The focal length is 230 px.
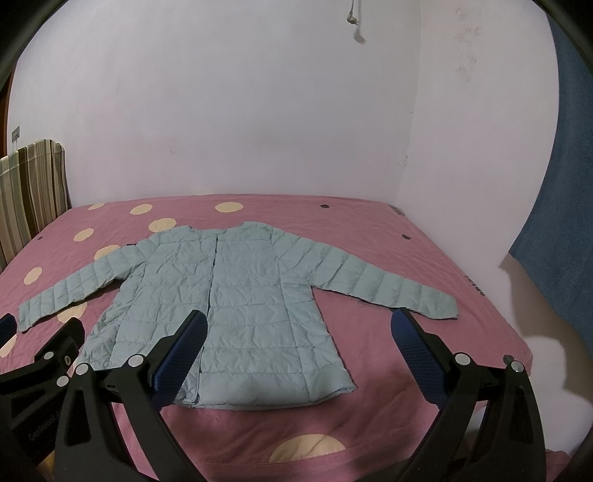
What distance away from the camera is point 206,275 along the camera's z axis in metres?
0.478

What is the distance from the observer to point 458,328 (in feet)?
1.316

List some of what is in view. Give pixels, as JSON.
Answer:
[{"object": "blue cloth", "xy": [560, 193]}]

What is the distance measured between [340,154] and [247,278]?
71.1 cm

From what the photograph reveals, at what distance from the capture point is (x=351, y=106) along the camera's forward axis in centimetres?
82.1

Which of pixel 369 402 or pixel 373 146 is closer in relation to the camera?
pixel 369 402

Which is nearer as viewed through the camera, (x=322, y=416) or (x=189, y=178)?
(x=322, y=416)

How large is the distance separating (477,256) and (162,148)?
1283mm

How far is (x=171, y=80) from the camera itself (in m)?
0.664

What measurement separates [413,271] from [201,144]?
92.9 cm

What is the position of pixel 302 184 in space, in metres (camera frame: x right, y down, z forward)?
(0.014, -0.281, 0.989)

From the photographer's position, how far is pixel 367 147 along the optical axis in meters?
0.921

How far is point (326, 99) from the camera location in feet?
2.623

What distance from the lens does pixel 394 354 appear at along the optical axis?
0.349 meters

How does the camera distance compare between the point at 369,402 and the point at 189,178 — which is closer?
the point at 369,402

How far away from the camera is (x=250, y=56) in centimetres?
66.6

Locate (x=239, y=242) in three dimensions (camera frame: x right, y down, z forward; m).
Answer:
(-0.164, -0.016, 0.616)

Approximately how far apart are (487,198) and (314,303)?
60.7 cm
